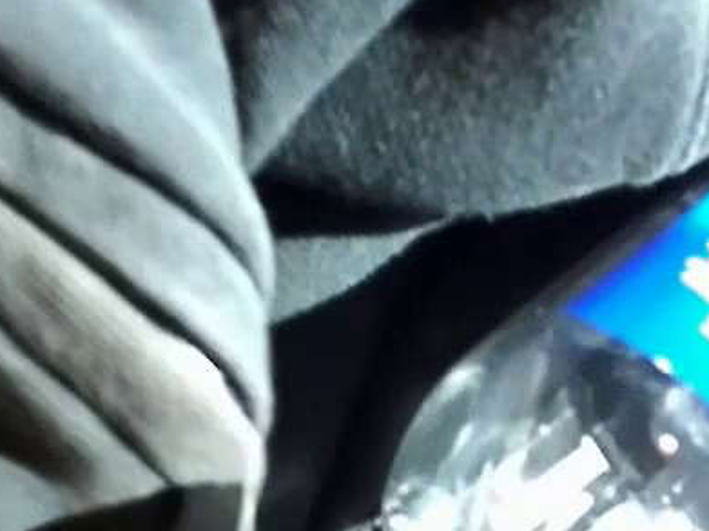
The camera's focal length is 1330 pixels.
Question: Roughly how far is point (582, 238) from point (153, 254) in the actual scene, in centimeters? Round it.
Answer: 9

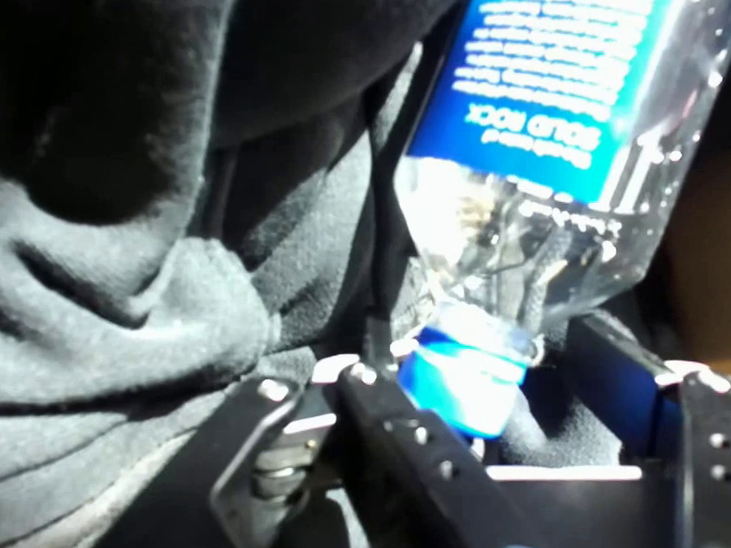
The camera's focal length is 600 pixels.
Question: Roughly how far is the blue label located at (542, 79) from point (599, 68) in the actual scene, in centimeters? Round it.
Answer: 1

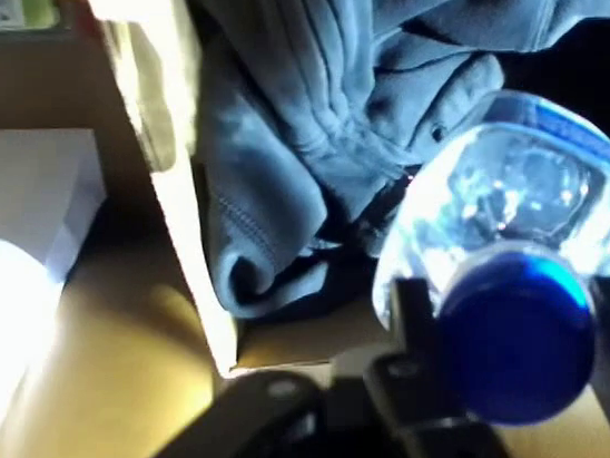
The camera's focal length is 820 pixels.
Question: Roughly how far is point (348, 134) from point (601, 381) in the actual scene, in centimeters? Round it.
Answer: 31

